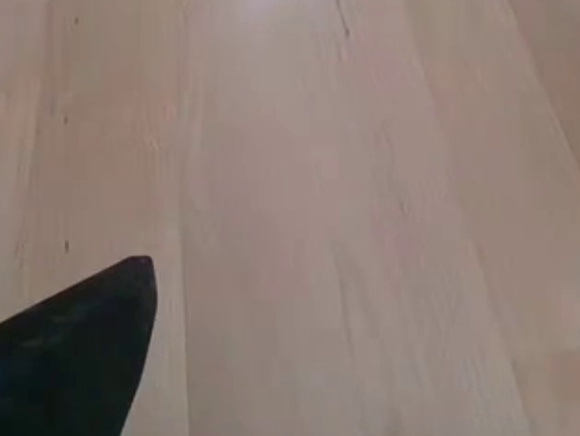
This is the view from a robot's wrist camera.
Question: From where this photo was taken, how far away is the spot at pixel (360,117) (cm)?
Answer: 21.5 cm

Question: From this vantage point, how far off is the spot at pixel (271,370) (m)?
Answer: 0.170 m

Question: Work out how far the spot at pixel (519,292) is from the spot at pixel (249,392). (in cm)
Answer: 8.9 cm

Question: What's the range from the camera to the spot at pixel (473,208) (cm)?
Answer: 20.0 cm

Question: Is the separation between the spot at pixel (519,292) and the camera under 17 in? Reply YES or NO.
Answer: YES

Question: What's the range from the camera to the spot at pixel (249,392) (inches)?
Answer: 6.6 in

